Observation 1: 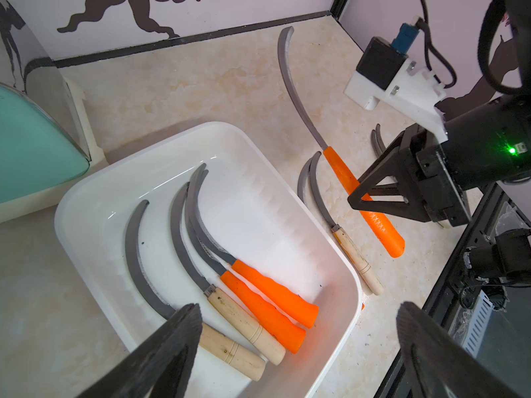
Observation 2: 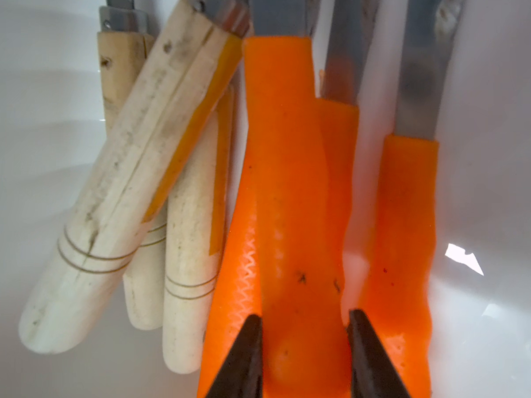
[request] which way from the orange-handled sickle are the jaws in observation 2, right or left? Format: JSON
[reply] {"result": "left"}
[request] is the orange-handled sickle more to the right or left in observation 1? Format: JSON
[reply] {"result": "right"}
